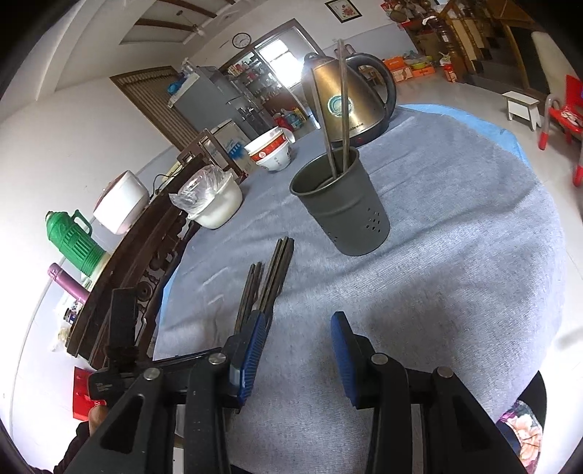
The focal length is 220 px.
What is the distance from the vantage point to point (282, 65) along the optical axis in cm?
317.7

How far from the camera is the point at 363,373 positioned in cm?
7.3

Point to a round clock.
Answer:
(242, 39)

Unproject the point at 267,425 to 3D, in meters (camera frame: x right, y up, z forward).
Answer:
(-0.027, -0.166, 0.175)

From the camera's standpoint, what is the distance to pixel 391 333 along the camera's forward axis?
0.173 m

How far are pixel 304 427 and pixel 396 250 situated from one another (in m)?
0.196

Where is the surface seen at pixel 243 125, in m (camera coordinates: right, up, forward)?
(-0.658, 1.699, 2.473)

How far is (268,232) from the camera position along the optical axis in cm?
41.4

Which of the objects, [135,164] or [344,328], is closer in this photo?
[344,328]

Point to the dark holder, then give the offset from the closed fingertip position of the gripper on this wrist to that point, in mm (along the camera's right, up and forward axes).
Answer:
[342, 208], offset (43, 82, 73)

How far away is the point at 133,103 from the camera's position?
5.390 ft

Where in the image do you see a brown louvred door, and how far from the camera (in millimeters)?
(160, 106), 2027 millimeters

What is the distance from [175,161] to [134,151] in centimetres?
53.2

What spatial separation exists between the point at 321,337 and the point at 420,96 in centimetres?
300.4

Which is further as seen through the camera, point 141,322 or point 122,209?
point 122,209

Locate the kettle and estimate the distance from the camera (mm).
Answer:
(352, 97), 356 mm

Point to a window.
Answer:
(276, 54)

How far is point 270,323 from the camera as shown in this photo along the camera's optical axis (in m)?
0.265

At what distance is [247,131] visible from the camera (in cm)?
251.3

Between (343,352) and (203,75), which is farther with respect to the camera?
(203,75)

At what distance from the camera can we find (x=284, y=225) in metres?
0.394

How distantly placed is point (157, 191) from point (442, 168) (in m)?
1.084
